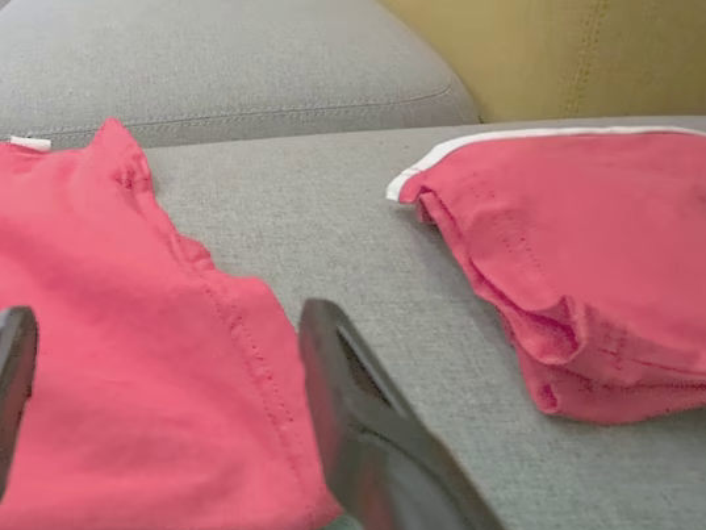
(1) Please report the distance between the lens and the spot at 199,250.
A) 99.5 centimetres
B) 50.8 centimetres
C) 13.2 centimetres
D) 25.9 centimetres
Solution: D) 25.9 centimetres
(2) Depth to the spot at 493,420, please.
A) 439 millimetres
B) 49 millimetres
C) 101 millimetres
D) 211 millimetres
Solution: D) 211 millimetres
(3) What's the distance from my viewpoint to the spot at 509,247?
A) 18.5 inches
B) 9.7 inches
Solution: B) 9.7 inches
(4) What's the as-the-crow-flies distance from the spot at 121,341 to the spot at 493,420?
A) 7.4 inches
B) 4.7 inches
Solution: B) 4.7 inches
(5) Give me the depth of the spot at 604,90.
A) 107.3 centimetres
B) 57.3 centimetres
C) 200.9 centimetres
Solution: B) 57.3 centimetres
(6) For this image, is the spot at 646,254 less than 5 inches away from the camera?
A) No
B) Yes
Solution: A) No
